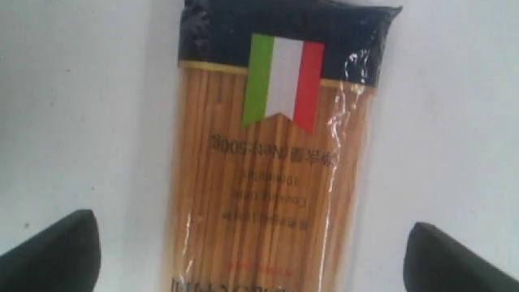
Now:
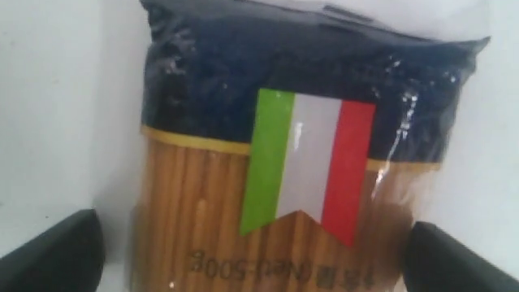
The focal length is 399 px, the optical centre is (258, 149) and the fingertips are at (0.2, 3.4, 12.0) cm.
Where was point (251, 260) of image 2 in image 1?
[249, 142]
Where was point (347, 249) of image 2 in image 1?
[310, 135]
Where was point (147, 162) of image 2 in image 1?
[182, 82]
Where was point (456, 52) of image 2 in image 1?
[376, 11]
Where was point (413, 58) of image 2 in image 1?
[348, 14]
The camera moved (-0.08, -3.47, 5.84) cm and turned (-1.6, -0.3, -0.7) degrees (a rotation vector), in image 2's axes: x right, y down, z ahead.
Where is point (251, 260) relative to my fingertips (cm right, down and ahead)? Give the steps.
Match in image 1: (249, 142)
Lens distortion: small
With the camera's turn undone = (249, 142) rotated by (1.6, 0.3, 0.7) degrees = (251, 131)
Parallax in y = 131 - 260 = -129 px
Pixels from centre = 131 - 149 = -18 px
Depth = (focal length * move down - pixels from centre * move ahead) / parallax = (399 * (-3.47) - (-18) * 5.84) / (-129) = (-1384.53 - (-105.12)) / (-129) = -1279.41 / (-129) = 9.9 cm
Right of the camera = (x - centre x) * depth / focal length = (251 - 258) * 9.9 / 399 = -0.2 cm
Down from the camera = (y - centre y) * depth / focal length = (260 - 149) * 9.9 / 399 = 2.8 cm
Offset = (right, down, depth) - fingertips = (-0.2, 2.8, 9.9) - (0.2, 3.4, 12.0) = (-0.4, -0.6, -2.1) cm
Between the fingers? maybe
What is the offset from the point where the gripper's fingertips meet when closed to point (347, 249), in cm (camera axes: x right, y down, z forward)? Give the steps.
Match in image 1: (310, 135)
Lens distortion: small
With the camera's turn undone = (310, 135) rotated by (1.6, 0.3, 0.7) degrees = (312, 124)
Parallax in y = 124 - 249 = -125 px
Pixels from centre = 124 - 149 = -25 px
Depth = (focal length * move down - pixels from centre * move ahead) / parallax = (399 * (-3.47) - (-25) * 5.84) / (-125) = (-1384.53 - (-146)) / (-125) = -1238.53 / (-125) = 9.9 cm
Right of the camera = (x - centre x) * depth / focal length = (347 - 258) * 9.9 / 399 = 2.2 cm
Down from the camera = (y - centre y) * depth / focal length = (249 - 149) * 9.9 / 399 = 2.5 cm
Offset = (right, down, depth) - fingertips = (2.2, 2.5, 9.9) - (0.2, 3.4, 12.0) = (2.0, -0.9, -2.1) cm
Between the fingers? maybe
